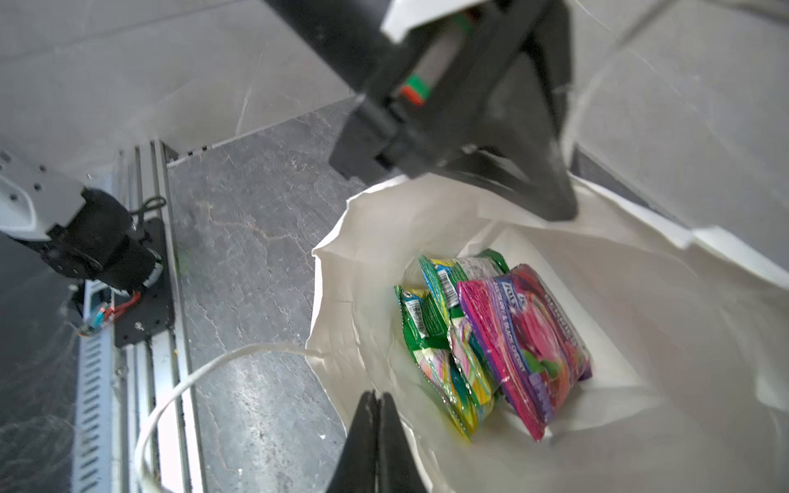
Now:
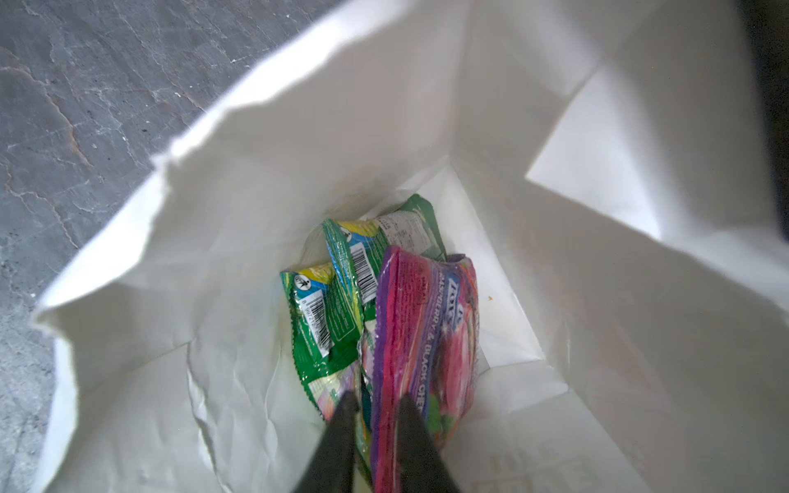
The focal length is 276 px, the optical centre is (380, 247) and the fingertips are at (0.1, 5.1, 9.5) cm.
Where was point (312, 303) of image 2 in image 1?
[413, 305]
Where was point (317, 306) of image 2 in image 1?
[416, 308]
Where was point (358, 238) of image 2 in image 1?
[442, 267]
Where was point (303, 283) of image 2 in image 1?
[407, 294]
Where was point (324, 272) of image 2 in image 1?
[419, 292]
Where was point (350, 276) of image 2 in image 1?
[439, 290]
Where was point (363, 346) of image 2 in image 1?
[451, 335]
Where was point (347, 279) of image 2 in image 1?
[436, 292]
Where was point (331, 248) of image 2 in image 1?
[424, 272]
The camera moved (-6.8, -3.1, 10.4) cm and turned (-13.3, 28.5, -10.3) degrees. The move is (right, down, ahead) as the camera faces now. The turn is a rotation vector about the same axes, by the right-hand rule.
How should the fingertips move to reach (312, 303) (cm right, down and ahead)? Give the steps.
In image 1: (413, 305)
Lens distortion: small, but non-square pixels can throw off triangulation
Depth by eye ≈ 15.9 cm
Right of the camera ≈ -3.9 cm
Down from the camera ≈ 3.0 cm
From the fingertips = (right, down, depth) - fingertips = (-3.9, 3.0, 15.9) - (0.1, 5.1, 9.5) = (-4.0, -2.1, 6.4) cm
Would closing now pinch that exact spot? no
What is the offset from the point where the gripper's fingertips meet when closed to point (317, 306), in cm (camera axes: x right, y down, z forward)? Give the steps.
In image 1: (416, 308)
Lens distortion: small, but non-square pixels can throw off triangulation
Depth by eye ≈ 15.9 cm
Right of the camera ≈ -3.6 cm
Down from the camera ≈ 3.2 cm
From the fingertips = (right, down, depth) - fingertips = (-3.6, 3.2, 15.9) - (0.1, 5.1, 9.5) = (-3.7, -1.9, 6.4) cm
Would closing now pinch that exact spot? no
